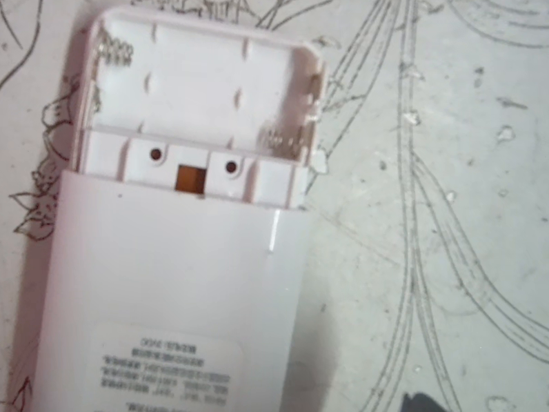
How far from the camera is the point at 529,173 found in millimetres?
130

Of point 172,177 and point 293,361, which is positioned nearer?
point 172,177

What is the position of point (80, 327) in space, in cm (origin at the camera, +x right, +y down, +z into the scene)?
(-4.0, 2.3, 9.3)

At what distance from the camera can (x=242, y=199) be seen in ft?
0.324

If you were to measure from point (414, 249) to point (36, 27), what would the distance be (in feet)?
0.344

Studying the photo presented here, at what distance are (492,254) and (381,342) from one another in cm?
3.4

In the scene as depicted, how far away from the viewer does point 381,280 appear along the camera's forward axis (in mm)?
125

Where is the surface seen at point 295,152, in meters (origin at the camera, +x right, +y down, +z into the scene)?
(0.004, -0.012, 0.106)

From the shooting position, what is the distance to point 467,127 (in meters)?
0.125

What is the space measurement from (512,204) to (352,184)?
1.60 inches

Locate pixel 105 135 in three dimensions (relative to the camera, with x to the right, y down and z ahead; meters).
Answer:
(-0.035, -0.013, 0.090)

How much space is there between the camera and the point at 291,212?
0.324ft

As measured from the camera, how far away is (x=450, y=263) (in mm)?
128

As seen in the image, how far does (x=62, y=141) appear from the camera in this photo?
10.3 cm

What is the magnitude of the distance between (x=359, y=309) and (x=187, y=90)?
6.6 cm

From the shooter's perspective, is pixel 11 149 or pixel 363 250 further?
pixel 363 250

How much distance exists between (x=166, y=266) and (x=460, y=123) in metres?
0.079

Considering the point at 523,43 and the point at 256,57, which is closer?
the point at 256,57

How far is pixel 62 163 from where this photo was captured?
103 mm

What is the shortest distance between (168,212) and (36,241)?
1.48 inches

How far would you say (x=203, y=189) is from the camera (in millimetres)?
99
